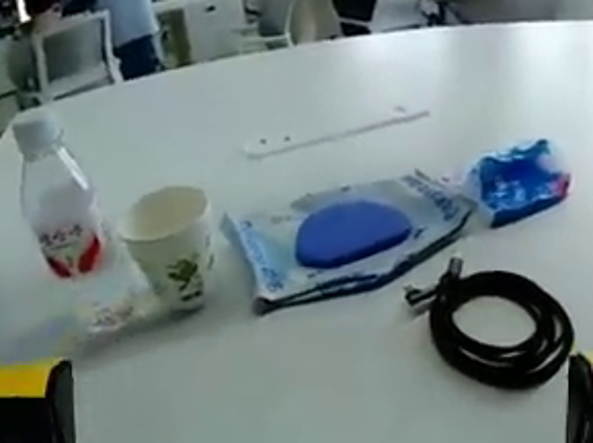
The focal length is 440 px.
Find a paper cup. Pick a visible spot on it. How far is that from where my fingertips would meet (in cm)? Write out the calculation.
Where the fingertips would meet: at (296, 348), depth ≈ 12.4 cm
Paper cup: at (179, 238), depth ≈ 29.1 cm
Ahead = object depth - fingertip depth = 29.1 - 12.4 = 16.7 cm
Right of the fingertips ≈ -8.4 cm
Down from the fingertips ≈ -1.0 cm
Distance = √(ahead² + right² + down²) = √(16.7² + (-8.4)² + (-1.0)²) = 18.7 cm
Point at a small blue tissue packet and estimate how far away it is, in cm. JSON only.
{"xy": [522, 179], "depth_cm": 43.7}
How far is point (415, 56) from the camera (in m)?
0.968
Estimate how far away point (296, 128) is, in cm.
63.4
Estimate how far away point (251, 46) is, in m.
2.823
